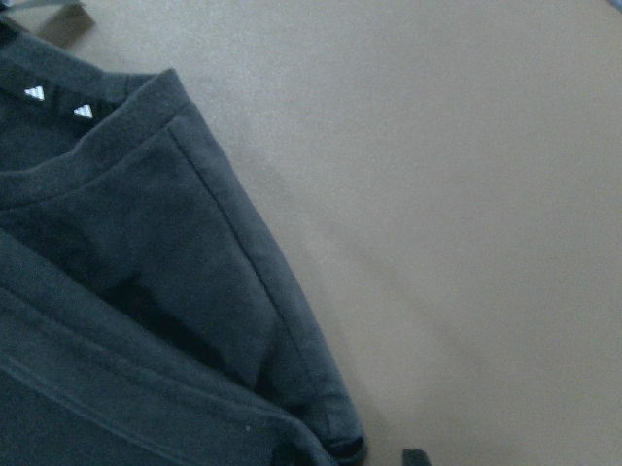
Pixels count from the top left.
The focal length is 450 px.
Estimate the camera's range to the spot at (560, 340). No need to be exact. -> 162 millimeters
Estimate the camera's range to the spot at (348, 69). No need to be exact. -> 184 millimeters
Estimate the camera's range to the spot at (343, 424). No need to be exact. -> 152 millimeters
Estimate the camera's range to the spot at (158, 268). No need to be exact. -> 163 millimeters
Estimate the camera's range to the spot at (400, 215). No need to be exact. -> 171 millimeters
Estimate the camera's range to the spot at (314, 444). No need to be exact. -> 149 millimeters
How far into the scene is the spot at (309, 357), counting from the camera? No need to be exact. -> 156 millimeters
